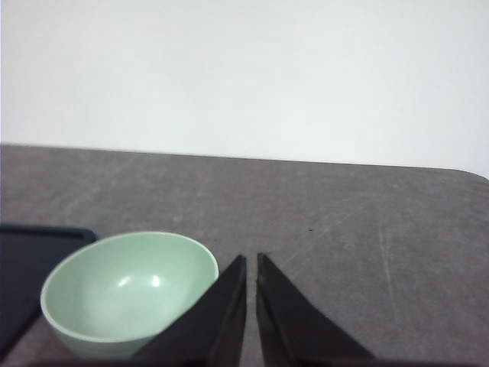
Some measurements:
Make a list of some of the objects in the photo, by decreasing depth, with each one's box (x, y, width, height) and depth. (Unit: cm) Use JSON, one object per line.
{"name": "black tray", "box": [0, 225, 96, 135], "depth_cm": 39.3}
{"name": "light green bowl", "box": [40, 232, 179, 127], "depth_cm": 33.8}

